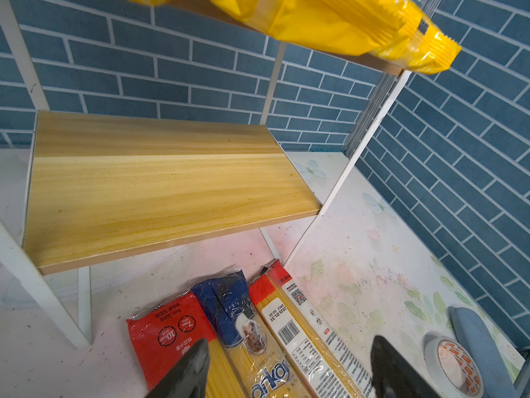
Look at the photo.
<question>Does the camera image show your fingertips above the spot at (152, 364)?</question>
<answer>Yes</answer>
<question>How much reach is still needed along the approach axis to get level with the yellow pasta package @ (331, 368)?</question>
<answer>12.3 cm</answer>
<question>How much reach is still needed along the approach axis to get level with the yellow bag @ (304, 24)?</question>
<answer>6.0 cm</answer>
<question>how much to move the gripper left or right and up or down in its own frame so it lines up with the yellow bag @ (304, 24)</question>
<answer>0.7 cm right / 11.3 cm up</answer>
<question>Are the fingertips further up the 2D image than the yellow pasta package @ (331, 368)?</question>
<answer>Yes</answer>
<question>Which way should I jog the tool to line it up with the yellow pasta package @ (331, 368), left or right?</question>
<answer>Right</answer>
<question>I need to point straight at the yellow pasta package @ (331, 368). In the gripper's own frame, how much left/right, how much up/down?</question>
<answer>5.8 cm right / 23.2 cm down</answer>
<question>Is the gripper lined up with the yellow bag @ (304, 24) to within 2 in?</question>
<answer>No</answer>
